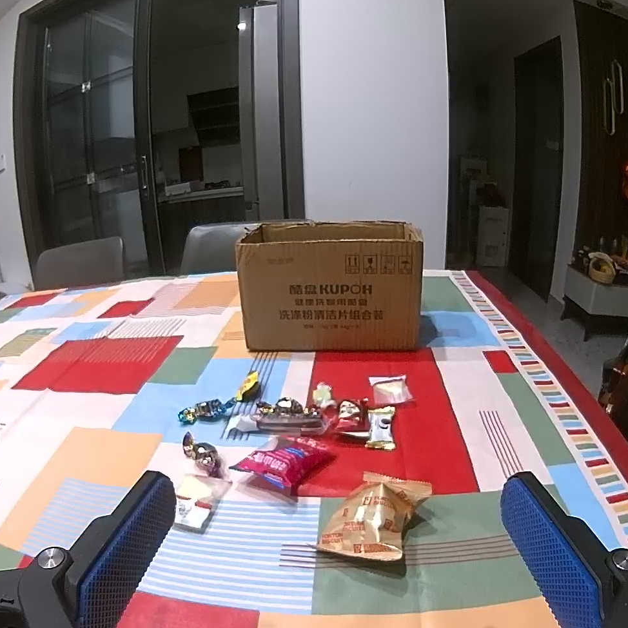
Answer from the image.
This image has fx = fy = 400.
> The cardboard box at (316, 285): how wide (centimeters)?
22.8 centimeters
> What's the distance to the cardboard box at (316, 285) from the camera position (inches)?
19.1 inches
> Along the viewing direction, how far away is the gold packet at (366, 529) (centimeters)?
24.3 centimeters
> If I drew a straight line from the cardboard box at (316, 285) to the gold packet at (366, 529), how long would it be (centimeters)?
31.8 centimeters
